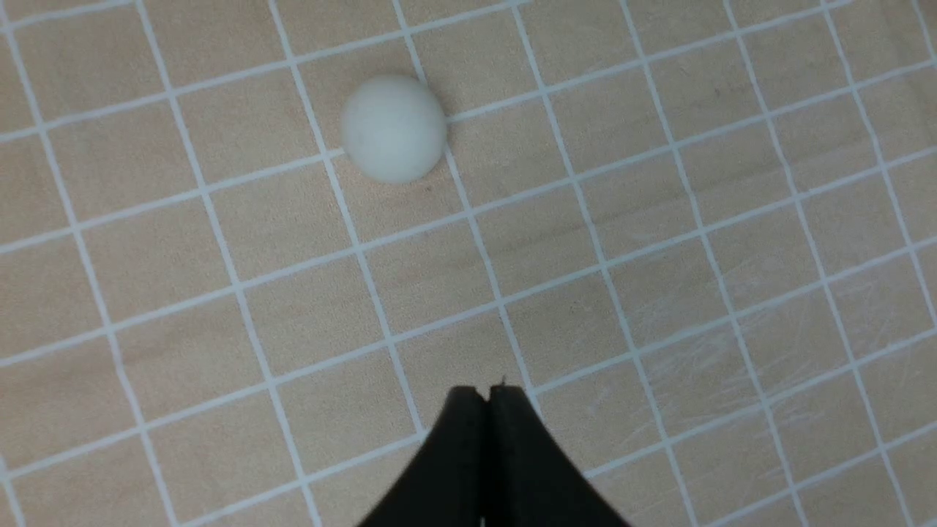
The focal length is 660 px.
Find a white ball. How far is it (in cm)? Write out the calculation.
Location: (392, 114)
Edges: (393, 75), (393, 183)
Span in the image = 183 − 75 = 108 px
True span ≈ 3.9 cm
Distance from the camera = focal length × true span / span in the image = 660 × 3.9 / 108 = 23.8 cm
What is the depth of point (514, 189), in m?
0.277
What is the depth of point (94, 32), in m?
0.253
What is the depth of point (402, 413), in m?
0.262
